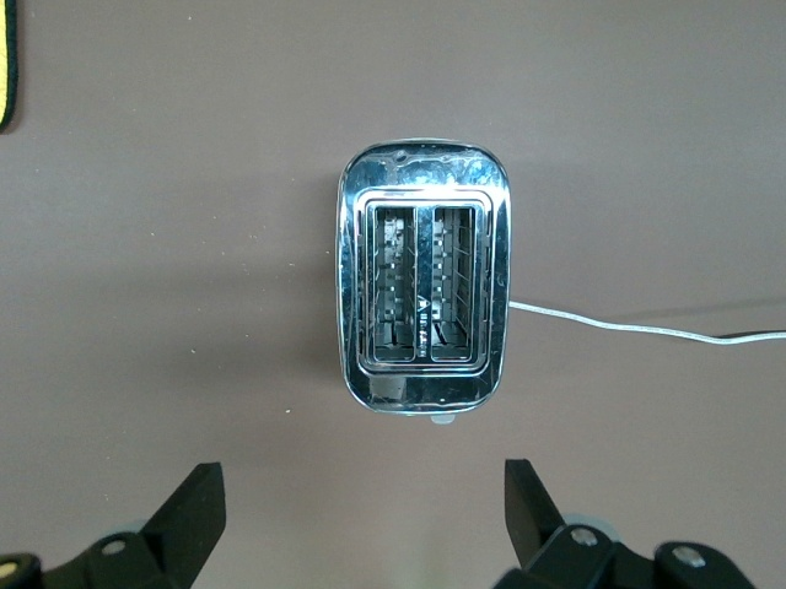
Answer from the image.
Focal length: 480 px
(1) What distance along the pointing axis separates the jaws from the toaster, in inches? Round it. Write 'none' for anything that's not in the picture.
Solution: Approximately 10 inches.
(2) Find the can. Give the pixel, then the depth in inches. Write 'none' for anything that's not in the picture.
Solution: none
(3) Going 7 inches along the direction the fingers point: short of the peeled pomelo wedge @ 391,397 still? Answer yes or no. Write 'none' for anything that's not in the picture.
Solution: none
